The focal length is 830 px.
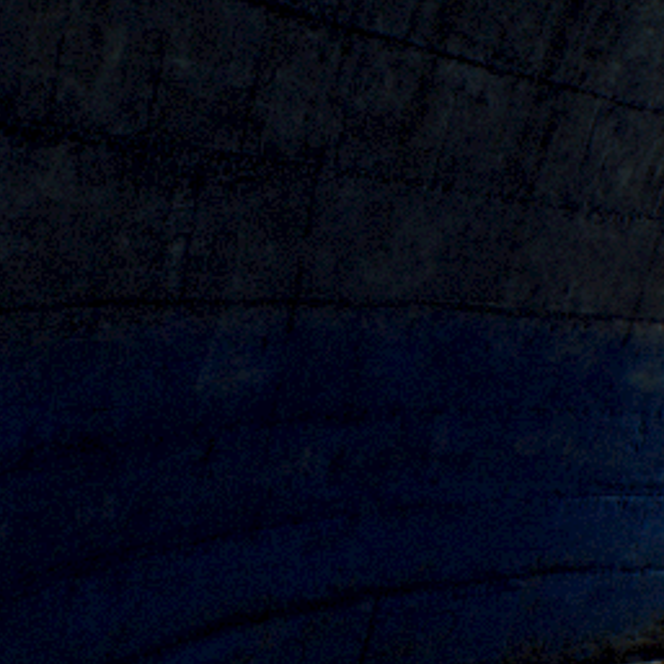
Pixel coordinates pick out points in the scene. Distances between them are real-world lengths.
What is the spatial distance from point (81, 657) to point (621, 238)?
2.03 meters

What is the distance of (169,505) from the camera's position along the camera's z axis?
6.76ft

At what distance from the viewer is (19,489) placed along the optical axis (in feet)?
5.58

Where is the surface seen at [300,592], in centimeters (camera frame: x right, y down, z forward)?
(-10, 79, 251)

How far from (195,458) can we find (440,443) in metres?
0.89

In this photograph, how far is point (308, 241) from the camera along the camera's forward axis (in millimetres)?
2104

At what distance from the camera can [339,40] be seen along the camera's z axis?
195cm

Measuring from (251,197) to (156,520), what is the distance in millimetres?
836

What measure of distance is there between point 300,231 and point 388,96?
1.33 feet

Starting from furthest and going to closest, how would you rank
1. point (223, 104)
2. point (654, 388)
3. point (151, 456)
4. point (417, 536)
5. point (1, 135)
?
point (654, 388) → point (417, 536) → point (151, 456) → point (223, 104) → point (1, 135)

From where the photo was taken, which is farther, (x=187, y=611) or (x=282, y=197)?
(x=187, y=611)

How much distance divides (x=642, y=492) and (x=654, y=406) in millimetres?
348

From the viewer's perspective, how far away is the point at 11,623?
1.80 m

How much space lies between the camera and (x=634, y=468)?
3121 millimetres

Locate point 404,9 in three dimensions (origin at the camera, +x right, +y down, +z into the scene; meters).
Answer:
(0.17, -0.78, 2.01)

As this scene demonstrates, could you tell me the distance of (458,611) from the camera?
294cm

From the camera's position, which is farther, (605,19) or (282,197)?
(605,19)

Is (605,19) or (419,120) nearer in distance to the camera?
(419,120)

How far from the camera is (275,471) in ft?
7.51

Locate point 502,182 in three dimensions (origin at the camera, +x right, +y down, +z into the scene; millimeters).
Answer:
(482, -432, 2433)

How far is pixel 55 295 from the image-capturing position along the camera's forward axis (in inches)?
64.0

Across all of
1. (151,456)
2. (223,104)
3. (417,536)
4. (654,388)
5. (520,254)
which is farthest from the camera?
(654,388)

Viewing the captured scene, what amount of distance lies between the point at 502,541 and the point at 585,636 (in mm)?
710
